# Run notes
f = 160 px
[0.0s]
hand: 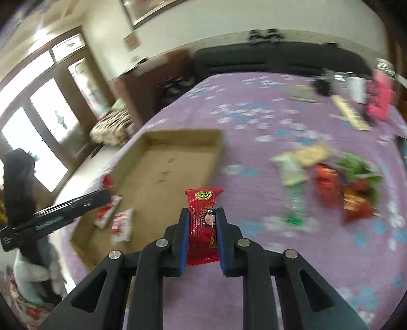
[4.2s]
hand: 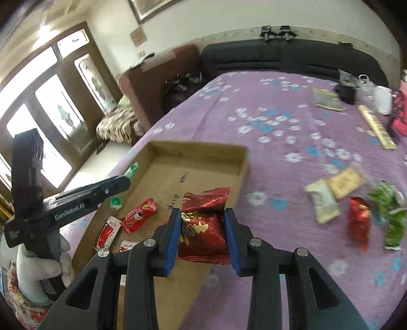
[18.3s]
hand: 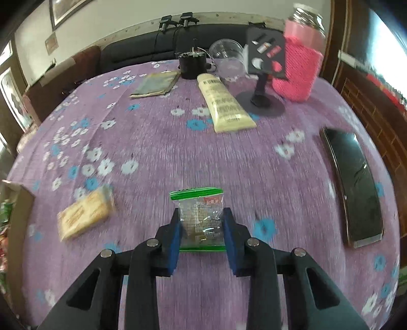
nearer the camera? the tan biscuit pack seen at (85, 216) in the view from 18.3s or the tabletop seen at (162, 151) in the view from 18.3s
The tan biscuit pack
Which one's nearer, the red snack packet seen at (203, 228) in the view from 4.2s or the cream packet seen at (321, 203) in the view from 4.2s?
The red snack packet
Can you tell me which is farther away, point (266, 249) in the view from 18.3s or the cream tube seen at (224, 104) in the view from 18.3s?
The cream tube seen at (224, 104) in the view from 18.3s
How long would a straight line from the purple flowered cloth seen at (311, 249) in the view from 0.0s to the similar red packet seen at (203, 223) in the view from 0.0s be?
Approx. 144 mm
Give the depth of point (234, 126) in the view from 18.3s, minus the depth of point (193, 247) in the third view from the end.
81 mm
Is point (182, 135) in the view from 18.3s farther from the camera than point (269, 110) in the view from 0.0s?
No
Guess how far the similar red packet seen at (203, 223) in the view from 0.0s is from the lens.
Approx. 108 mm
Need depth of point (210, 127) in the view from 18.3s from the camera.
Approx. 189 mm
